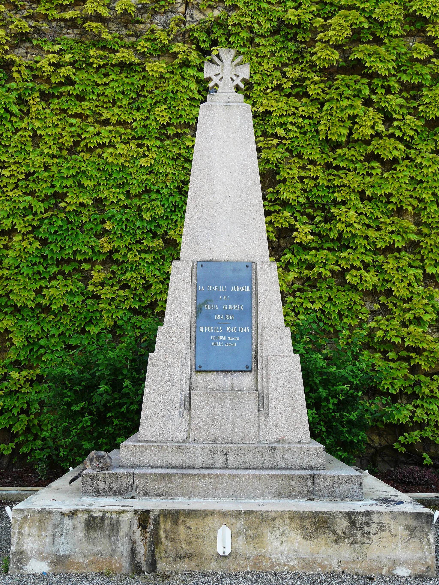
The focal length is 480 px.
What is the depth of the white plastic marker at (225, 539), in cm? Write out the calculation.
Edge pixels: (223, 523), (223, 555)
Real size across the line of sight ≈ 20.6 cm
Apparent size = 555 − 523 = 32 px
Distance from the camera = focal length × real size ÷ apparent size = 480 × 20.6 ÷ 32 = 309.0 cm
